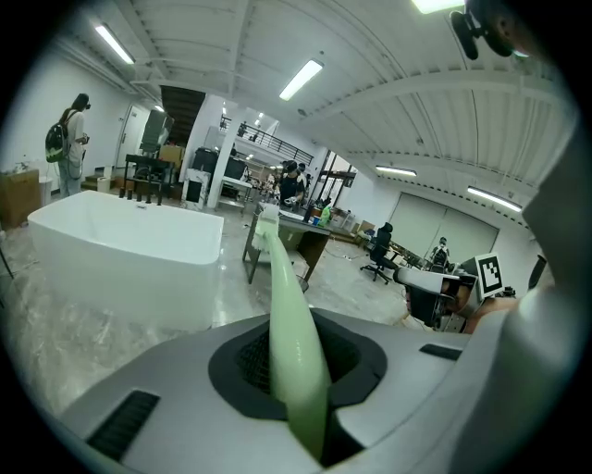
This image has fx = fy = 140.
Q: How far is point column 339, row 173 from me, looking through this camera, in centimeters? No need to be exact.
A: 598 cm.
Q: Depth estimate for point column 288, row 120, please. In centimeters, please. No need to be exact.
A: 320 cm.
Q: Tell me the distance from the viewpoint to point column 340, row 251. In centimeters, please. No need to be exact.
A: 370 cm.
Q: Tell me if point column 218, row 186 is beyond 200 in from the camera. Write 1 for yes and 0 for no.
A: 0
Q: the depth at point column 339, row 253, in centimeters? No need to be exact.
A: 352 cm.
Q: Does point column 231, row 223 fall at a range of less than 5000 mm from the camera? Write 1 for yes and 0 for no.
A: 1
